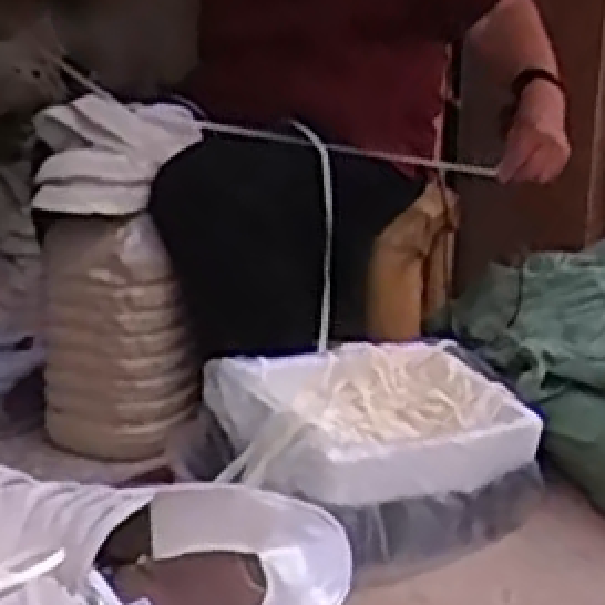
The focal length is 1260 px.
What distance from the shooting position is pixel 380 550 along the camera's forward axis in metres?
1.386

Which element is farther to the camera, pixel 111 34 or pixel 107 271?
pixel 111 34

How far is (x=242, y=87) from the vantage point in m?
1.858

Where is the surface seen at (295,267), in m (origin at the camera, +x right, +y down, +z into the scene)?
(-0.008, -0.045, 1.637)

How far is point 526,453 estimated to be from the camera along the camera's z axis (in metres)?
1.504

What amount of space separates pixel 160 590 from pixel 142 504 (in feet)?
0.265

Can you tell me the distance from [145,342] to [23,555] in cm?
65.2

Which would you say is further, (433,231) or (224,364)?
(433,231)

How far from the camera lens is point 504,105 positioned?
1.652 m

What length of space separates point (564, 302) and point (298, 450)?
0.609m

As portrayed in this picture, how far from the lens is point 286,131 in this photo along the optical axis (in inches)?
63.16

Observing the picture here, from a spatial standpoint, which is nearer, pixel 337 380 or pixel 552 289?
pixel 337 380

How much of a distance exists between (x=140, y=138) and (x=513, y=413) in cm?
56.0

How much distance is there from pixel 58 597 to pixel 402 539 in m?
0.620

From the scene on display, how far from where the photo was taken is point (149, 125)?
1.575m

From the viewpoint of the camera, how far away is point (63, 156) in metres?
1.532

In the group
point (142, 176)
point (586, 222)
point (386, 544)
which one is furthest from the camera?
point (586, 222)

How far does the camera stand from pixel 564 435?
157.5 cm

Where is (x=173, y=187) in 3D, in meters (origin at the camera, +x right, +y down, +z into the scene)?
(-0.158, -0.142, 1.608)

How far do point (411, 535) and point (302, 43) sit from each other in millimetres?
636

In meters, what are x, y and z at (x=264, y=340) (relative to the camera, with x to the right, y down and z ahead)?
(-0.048, 0.050, 1.655)

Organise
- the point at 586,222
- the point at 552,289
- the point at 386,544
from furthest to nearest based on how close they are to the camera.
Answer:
the point at 586,222 > the point at 552,289 > the point at 386,544

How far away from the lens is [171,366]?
1.591m
